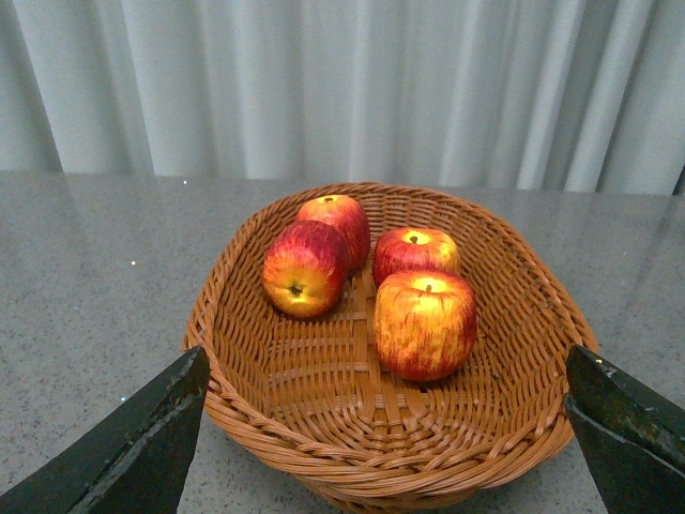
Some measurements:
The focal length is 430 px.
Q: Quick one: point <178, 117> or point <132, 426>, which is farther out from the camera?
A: Point <178, 117> is the more distant one.
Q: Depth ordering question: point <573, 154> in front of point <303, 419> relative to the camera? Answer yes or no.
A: No
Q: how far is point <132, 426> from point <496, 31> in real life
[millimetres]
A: About 650 mm apart.
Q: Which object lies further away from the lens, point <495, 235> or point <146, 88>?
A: Point <146, 88> is more distant.
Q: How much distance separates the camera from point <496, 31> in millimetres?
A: Roughly 570 mm from the viewpoint.
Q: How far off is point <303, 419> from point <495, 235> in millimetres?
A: It's about 231 mm.
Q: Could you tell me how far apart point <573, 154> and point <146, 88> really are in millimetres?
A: My estimate is 641 mm.
